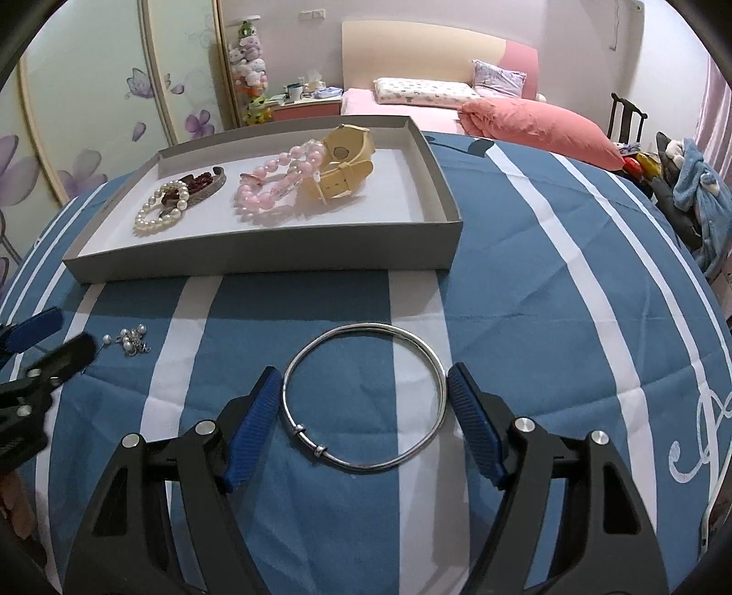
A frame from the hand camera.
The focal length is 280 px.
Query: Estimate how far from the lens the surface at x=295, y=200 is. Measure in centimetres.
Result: It's roughly 20.9 centimetres from the lens.
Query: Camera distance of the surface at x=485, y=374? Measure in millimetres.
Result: It's about 121 millimetres away.
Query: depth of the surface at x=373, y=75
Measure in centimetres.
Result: Depth: 153.1 centimetres.
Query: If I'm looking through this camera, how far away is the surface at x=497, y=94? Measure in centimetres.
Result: It's 140.8 centimetres away.
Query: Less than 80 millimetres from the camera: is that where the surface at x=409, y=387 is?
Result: no
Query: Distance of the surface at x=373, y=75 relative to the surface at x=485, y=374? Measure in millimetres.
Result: About 2126 millimetres, straight-line.
